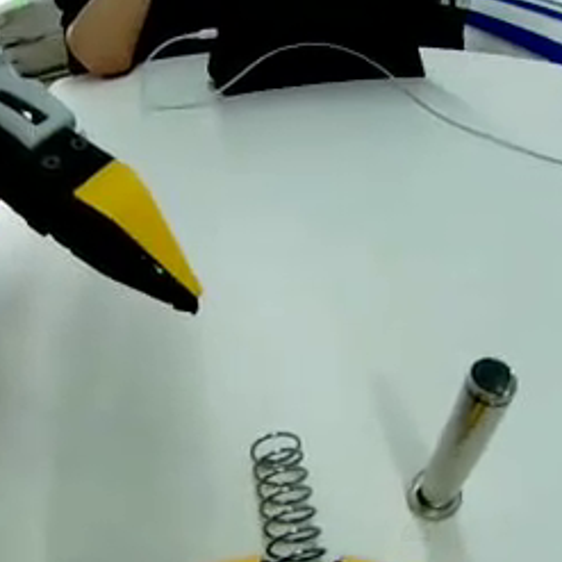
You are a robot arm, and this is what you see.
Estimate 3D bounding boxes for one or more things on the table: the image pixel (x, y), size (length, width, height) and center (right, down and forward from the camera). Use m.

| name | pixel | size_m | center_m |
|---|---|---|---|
| silver metal cylinder | [488, 390] | [0.016, 0.010, 0.058] | [0.045, 0.042, 0.108] |

